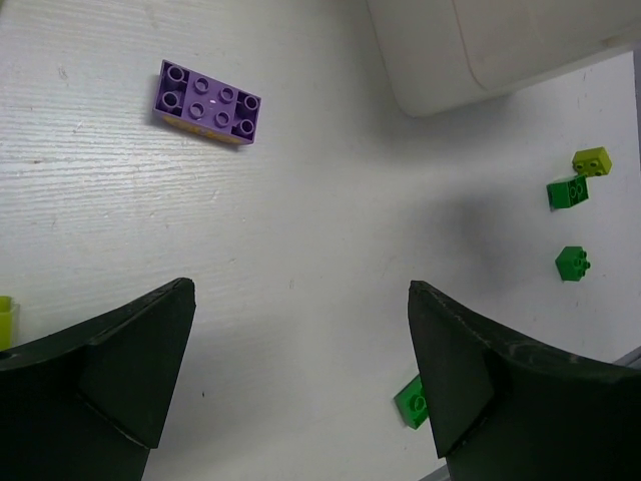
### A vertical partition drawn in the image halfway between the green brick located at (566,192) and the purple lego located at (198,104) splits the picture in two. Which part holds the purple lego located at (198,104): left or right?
Left

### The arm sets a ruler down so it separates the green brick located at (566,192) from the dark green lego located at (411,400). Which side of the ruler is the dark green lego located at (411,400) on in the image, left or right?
Left

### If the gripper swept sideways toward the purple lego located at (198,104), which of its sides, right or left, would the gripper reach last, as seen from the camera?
Left

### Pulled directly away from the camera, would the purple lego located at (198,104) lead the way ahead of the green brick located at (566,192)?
No

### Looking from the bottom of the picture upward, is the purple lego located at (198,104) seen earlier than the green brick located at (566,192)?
No

